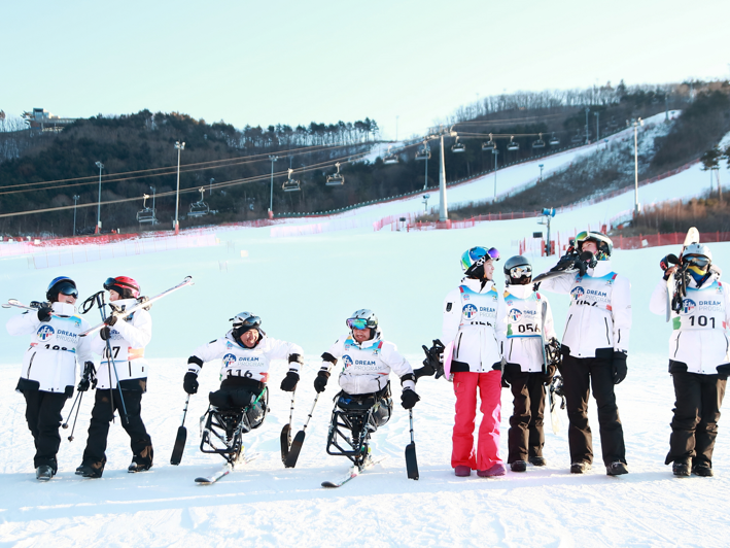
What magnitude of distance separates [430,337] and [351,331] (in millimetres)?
11010

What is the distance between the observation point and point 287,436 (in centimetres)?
628

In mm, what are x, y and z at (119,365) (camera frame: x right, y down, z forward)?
(-2421, 902, 6126)

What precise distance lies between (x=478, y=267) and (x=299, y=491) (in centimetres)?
260

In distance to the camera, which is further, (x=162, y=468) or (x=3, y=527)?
(x=162, y=468)

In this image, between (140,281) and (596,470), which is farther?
(140,281)

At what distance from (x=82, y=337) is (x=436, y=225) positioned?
34.4m

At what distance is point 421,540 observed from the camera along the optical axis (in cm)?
409

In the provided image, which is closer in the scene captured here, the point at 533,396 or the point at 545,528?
the point at 545,528

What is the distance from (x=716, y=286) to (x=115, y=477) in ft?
19.4

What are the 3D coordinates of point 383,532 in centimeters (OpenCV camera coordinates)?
(13, 178, 425)

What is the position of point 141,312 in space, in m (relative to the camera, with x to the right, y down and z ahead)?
(-2.30, 0.40, 6.37)

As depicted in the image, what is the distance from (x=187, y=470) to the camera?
6070 mm

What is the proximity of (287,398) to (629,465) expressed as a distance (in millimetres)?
5667

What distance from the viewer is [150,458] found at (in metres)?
6.12

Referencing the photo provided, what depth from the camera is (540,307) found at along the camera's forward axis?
6.07m

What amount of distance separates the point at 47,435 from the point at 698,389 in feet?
20.0

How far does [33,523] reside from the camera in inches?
181

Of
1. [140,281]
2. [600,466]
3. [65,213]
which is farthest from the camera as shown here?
[65,213]

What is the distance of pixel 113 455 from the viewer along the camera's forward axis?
6.73 m

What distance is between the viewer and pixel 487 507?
4.65 m

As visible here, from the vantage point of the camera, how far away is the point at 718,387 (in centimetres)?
549

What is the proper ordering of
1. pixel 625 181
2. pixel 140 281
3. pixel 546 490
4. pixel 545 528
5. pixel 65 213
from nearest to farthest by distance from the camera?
pixel 545 528 → pixel 546 490 → pixel 140 281 → pixel 625 181 → pixel 65 213
